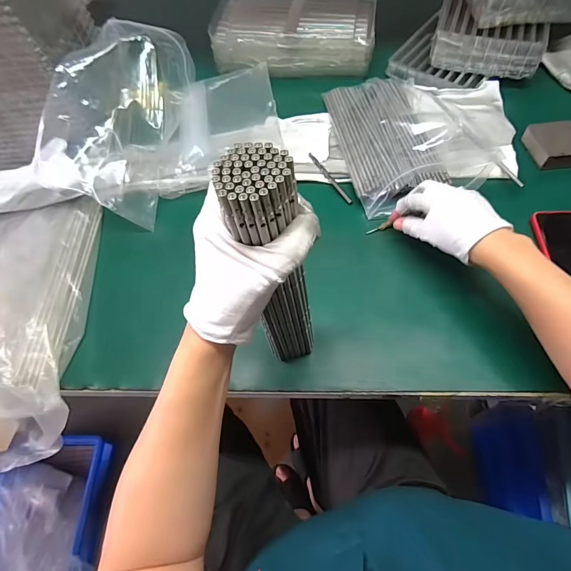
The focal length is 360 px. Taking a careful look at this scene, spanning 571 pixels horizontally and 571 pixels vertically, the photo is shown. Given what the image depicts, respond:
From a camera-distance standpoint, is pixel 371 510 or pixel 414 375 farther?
pixel 414 375

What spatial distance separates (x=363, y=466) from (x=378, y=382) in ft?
0.58

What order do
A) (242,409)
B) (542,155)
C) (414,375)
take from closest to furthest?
(414,375)
(542,155)
(242,409)

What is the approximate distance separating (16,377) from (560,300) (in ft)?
1.76

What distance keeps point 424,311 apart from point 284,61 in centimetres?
50.4

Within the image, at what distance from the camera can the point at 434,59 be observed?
0.60m

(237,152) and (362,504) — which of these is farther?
(362,504)

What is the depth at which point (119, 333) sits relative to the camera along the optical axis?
1.652ft

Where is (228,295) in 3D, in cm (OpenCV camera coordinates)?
(-3.7, 0.7, 23.7)

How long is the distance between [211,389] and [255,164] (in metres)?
0.17

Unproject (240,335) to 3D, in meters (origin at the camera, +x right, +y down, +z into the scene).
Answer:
(-0.031, 0.035, 0.258)

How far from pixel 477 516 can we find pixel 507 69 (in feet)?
2.10

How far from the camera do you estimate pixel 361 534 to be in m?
0.26

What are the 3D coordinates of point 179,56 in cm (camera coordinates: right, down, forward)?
(-15.9, -34.5, 55.3)

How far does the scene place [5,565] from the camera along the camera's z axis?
0.80 metres

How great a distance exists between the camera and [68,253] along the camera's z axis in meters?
0.49

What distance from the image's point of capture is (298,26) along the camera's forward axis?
618 mm

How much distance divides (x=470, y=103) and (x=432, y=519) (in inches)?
23.28

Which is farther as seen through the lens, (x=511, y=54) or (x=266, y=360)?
(x=511, y=54)

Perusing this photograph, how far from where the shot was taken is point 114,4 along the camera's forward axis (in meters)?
0.90

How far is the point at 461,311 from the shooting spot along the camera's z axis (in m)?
0.43

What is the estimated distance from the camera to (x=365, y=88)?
605 millimetres

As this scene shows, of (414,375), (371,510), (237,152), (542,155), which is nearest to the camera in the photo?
(237,152)
